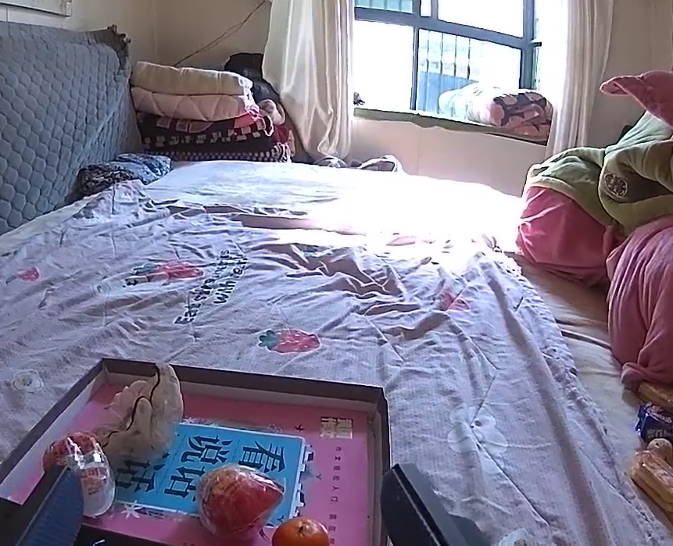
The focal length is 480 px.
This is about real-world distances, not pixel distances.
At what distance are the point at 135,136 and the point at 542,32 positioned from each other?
299.9 centimetres

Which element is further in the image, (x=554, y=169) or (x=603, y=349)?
(x=554, y=169)

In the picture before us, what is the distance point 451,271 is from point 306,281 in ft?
0.882

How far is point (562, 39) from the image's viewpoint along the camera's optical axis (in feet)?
8.617

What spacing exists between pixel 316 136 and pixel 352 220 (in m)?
1.730

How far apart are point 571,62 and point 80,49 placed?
2.688 meters

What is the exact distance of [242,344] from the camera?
574 millimetres

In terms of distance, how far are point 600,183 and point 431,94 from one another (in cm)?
288.6

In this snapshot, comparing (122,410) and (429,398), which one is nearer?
(122,410)

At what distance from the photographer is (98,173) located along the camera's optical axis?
135.4 centimetres

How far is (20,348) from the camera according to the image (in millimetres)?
481

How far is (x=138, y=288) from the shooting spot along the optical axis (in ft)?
2.222

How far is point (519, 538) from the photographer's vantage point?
0.317m

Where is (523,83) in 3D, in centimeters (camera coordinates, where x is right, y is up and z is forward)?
(151.1, 149.5, 337.3)

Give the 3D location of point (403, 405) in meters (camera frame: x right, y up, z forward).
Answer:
(0.073, -0.136, 0.489)

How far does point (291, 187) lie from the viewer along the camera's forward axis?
4.657 ft

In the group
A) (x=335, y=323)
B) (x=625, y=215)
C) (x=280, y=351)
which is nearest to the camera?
(x=280, y=351)

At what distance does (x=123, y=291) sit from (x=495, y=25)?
362.3cm

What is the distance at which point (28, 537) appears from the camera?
0.219 feet

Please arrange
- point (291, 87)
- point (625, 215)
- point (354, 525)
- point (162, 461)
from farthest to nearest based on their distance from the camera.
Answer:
point (291, 87) > point (625, 215) > point (162, 461) > point (354, 525)

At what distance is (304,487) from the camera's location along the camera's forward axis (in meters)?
0.360

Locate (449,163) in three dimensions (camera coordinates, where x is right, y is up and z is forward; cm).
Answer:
(73.0, 69.6, 293.8)

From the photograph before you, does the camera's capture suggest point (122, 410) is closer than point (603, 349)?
Yes
